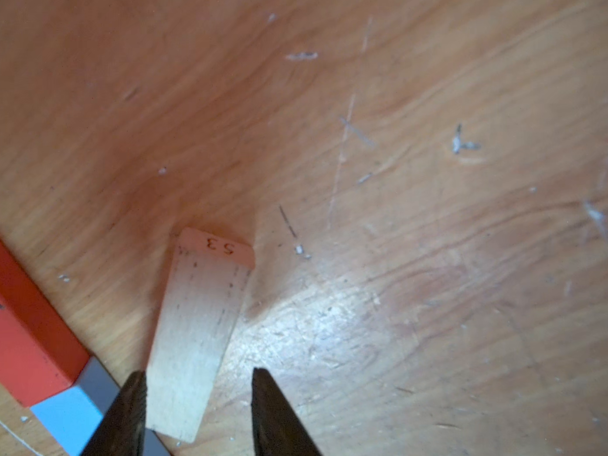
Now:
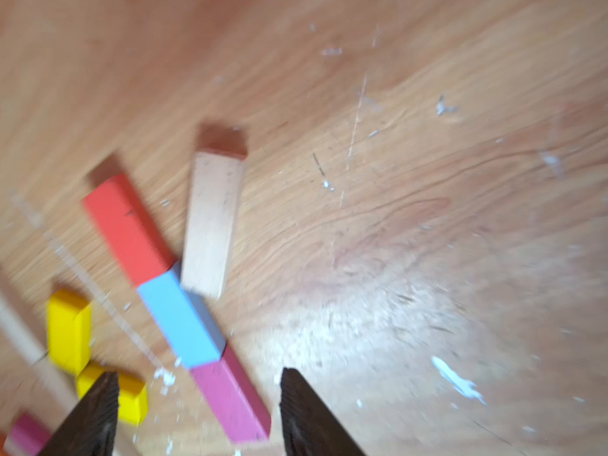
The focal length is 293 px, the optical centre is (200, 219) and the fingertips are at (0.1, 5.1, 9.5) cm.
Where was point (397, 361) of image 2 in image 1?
out of view
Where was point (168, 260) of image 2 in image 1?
[71, 369]
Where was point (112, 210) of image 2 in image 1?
out of view
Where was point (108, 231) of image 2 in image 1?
out of view
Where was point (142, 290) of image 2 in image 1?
[36, 411]
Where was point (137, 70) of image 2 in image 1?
out of view
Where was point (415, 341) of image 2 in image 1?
[417, 440]
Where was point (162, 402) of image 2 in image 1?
out of view
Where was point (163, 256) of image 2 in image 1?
[62, 366]
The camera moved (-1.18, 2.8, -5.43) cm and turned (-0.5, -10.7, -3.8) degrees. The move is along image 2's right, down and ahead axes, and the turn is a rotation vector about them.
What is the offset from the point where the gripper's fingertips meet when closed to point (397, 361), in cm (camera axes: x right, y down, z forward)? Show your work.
Same point in image 1: out of view, so can't triangulate
Estimated depth ≈ 16.2 cm
Right of the camera ≈ 10.9 cm
Down from the camera ≈ 7.3 cm
Offset = (right, down, depth) - fingertips = (10.9, 7.3, 16.2) - (0.1, 5.1, 9.5) = (10.8, 2.2, 6.7) cm
If I closed now, would that point be between the fingertips? no
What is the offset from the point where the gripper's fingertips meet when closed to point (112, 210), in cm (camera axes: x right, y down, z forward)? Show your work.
Same point in image 1: out of view, so can't triangulate
Estimated depth ≈ 18.0 cm
Right of the camera = (x - centre x) × depth / focal length = (112 - 200) × 18.0 / 293 = -5.4 cm
Down from the camera = (y - centre y) × depth / focal length = (210 - 219) × 18.0 / 293 = -0.6 cm
Offset = (right, down, depth) - fingertips = (-5.4, -0.6, 18.0) - (0.1, 5.1, 9.5) = (-5.5, -5.7, 8.5) cm
If I closed now, would that point be between the fingertips? no
